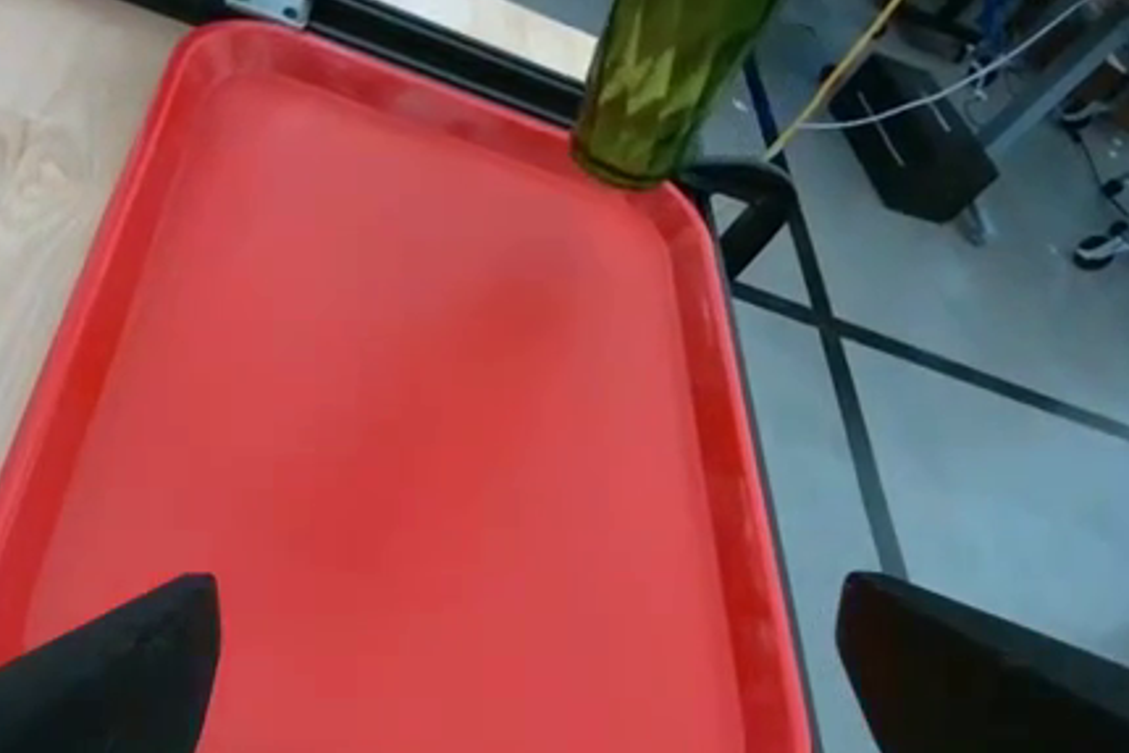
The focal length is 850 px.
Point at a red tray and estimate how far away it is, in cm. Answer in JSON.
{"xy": [384, 413], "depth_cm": 40.9}
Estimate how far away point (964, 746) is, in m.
0.084
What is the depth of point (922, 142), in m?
2.577
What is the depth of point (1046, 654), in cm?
7.9
